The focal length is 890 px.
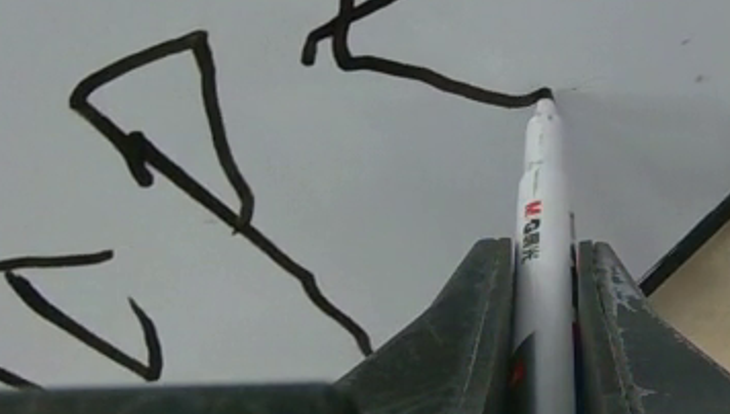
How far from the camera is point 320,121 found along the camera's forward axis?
182 mm

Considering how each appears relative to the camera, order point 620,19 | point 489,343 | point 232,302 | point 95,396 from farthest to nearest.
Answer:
point 232,302, point 620,19, point 489,343, point 95,396

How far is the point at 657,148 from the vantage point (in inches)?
7.71

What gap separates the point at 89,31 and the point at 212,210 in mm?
43

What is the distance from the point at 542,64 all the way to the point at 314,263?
65mm

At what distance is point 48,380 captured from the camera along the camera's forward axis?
20.8 centimetres

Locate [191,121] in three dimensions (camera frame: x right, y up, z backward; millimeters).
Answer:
(-32, 17, -179)

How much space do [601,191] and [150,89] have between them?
9.8 centimetres

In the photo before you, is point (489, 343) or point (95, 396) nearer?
point (95, 396)

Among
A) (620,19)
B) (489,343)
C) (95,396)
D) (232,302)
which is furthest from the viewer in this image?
(232,302)

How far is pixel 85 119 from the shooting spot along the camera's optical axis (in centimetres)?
17.7

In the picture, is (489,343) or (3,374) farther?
(3,374)

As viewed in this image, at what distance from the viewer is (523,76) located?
0.596ft

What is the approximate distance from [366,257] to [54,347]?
6.5 centimetres

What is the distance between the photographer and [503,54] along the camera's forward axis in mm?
178

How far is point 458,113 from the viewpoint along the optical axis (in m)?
0.185

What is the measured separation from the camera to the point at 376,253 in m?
0.201

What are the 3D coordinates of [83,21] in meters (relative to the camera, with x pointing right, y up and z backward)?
(-0.048, 0.033, -0.166)

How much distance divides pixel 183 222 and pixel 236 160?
17 millimetres

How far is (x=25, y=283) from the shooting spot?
19.4 centimetres

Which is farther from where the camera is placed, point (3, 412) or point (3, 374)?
point (3, 374)

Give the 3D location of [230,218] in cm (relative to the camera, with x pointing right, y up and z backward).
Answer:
(-2.6, -0.2, -19.2)

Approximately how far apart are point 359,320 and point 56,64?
0.084m
